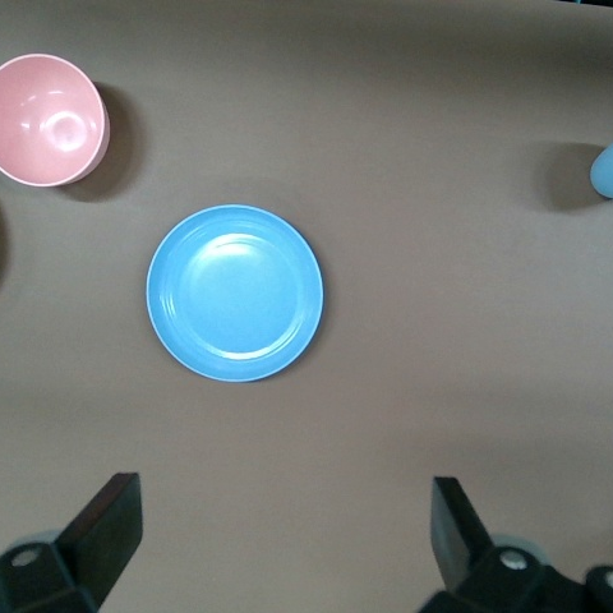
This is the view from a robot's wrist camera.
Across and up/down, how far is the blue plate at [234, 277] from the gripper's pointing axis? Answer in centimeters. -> 8.8 left, then 4.7 up
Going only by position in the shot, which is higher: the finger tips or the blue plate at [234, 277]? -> the blue plate at [234, 277]
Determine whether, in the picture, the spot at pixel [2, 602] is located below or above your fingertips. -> below
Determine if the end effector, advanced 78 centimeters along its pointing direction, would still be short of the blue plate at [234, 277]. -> no
